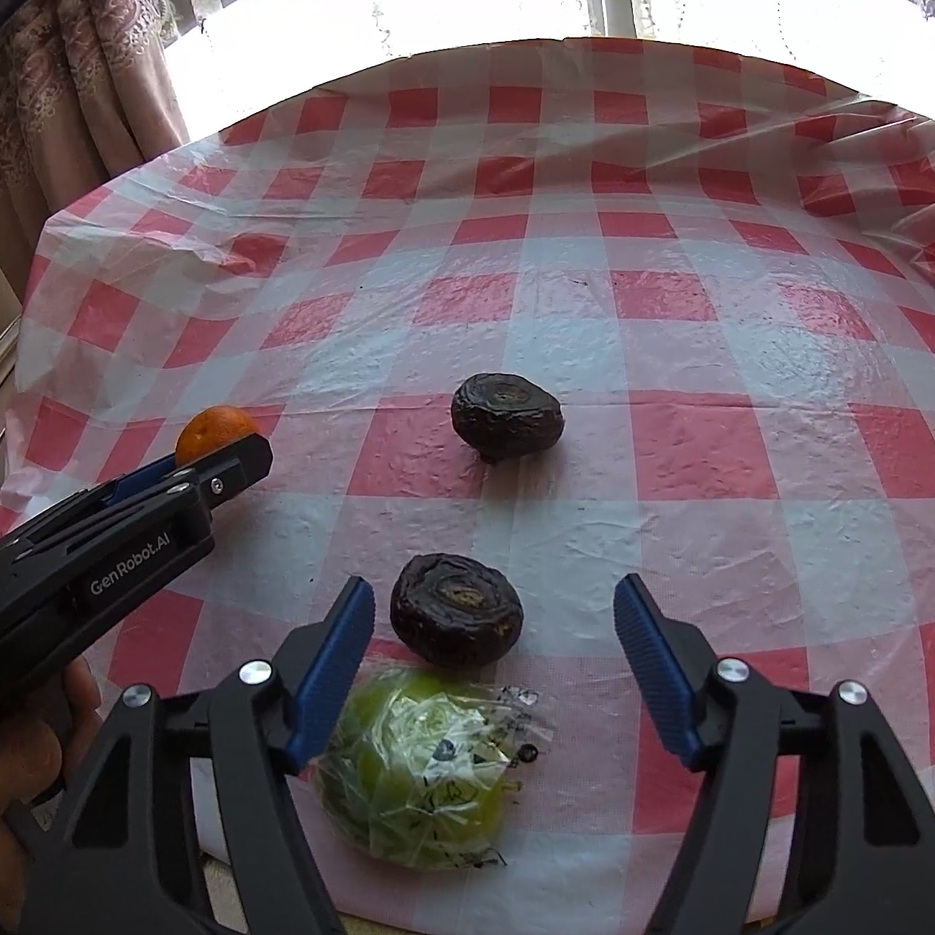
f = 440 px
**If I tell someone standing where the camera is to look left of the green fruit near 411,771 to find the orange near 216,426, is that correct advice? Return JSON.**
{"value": "yes"}

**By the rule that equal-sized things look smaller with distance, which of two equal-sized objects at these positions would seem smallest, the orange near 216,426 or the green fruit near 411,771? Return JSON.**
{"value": "the orange"}

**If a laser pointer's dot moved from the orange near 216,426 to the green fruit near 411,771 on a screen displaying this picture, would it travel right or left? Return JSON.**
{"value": "right"}

